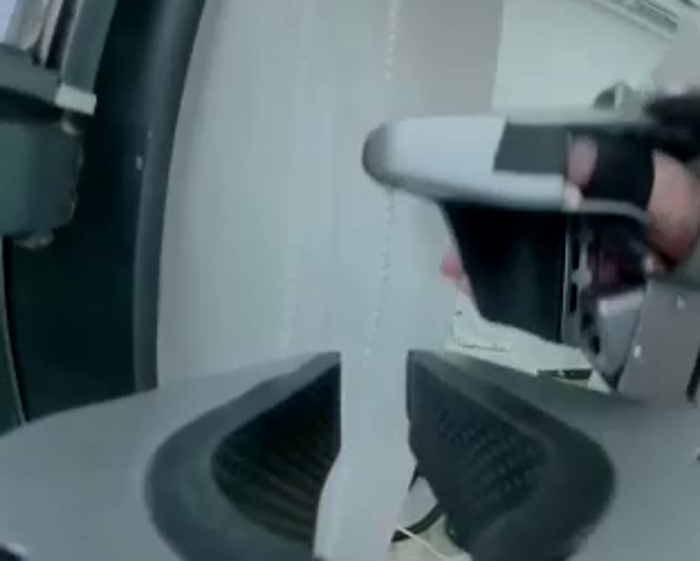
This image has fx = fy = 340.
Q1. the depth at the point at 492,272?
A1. 150 millimetres.

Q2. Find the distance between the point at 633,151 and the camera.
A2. 79 millimetres.

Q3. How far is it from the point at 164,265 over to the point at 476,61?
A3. 283 millimetres.

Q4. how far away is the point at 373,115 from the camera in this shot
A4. 216 millimetres.

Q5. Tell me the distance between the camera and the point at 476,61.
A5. 200 millimetres.

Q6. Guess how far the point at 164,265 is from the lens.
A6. 249 millimetres.

